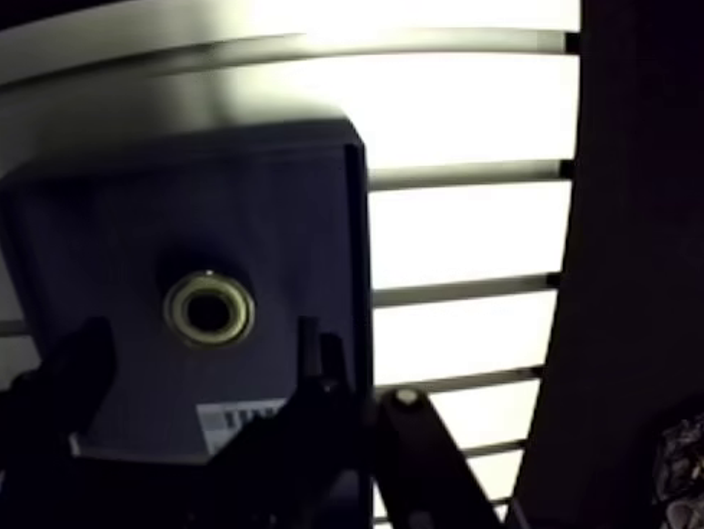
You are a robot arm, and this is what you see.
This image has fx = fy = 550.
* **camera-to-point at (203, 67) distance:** 17.6 cm.
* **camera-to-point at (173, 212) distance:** 18.7 cm.
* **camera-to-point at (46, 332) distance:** 19.4 cm.
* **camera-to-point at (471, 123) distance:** 19.2 cm.
